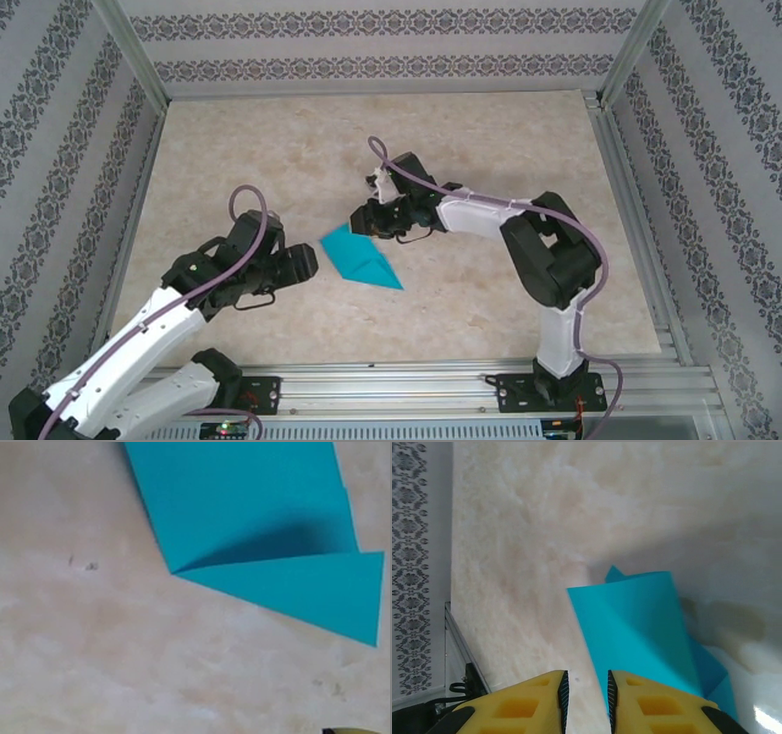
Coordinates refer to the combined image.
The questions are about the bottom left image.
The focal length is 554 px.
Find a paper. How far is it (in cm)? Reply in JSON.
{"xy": [239, 462], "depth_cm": 24.7}
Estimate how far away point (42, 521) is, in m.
0.233
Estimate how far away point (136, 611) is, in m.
0.248
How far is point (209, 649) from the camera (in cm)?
26.2
